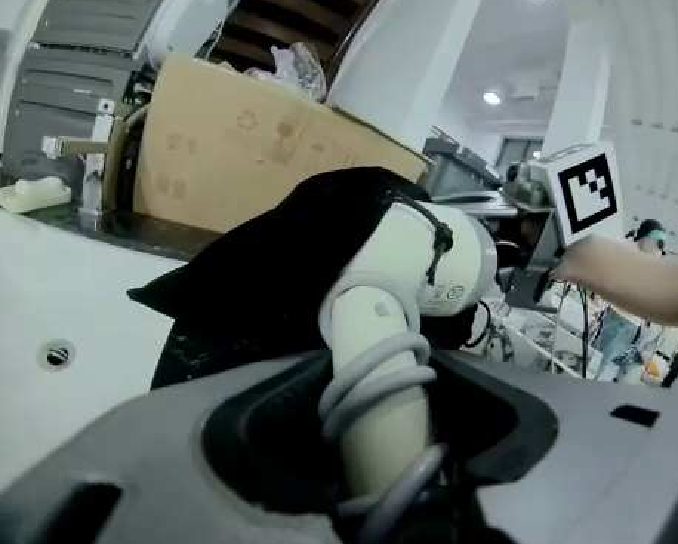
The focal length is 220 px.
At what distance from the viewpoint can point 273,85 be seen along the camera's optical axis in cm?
27.9

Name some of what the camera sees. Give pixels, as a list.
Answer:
- bag (283, 236)

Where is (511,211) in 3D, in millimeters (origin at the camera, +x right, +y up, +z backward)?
(140, 47, -144)

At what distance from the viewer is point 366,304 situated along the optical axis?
107mm

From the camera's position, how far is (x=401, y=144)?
0.365 m

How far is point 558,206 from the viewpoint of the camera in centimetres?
11.3

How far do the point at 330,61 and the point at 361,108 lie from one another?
41.54 inches

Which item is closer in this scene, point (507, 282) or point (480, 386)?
point (480, 386)

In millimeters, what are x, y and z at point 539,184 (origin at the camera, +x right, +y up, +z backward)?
(165, 69, -130)

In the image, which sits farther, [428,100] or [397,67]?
[397,67]

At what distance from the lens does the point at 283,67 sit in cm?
36.4

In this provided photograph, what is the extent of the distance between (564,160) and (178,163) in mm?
498

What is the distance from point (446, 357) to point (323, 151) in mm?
362

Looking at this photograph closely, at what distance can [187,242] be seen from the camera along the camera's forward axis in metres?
0.326

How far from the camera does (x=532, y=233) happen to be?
0.460 ft

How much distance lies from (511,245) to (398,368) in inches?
6.23

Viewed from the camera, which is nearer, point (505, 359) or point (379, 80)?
point (505, 359)

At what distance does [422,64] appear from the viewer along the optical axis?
52.4 centimetres
